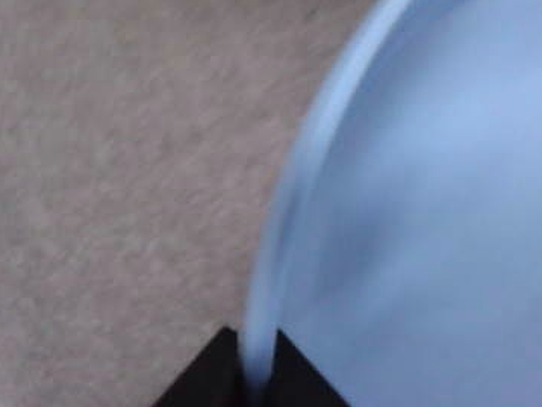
Query: How far away does the point at <180, 177> sit from the point where this was shot?
a. 8.4 inches b. 26.1 inches c. 14.8 inches
Result: a. 8.4 inches
Query: Which object has the greater depth, the point at <506, 221> or the point at <87, 153>?
a. the point at <506, 221> b. the point at <87, 153>
Result: b. the point at <87, 153>
Query: Let me know the depth of the point at <268, 23>.
a. 8.7 inches b. 18.1 inches
Result: a. 8.7 inches
Query: Tell me the distance from the viewpoint to the point at <532, 56>.
a. 6.1 inches b. 1.4 inches c. 2.9 inches
Result: a. 6.1 inches
Query: distance camera the point at <430, 194>
a. 3.2 inches b. 6.0 inches
Result: b. 6.0 inches
Query: What's the camera depth reading for the point at <429, 206>?
a. 2.1 inches b. 6.0 inches c. 3.6 inches d. 1.3 inches
Result: b. 6.0 inches
Query: Could you work out the distance between the point at <180, 177> and the point at <430, 194>?
a. 1.8 inches b. 3.5 inches
Result: b. 3.5 inches
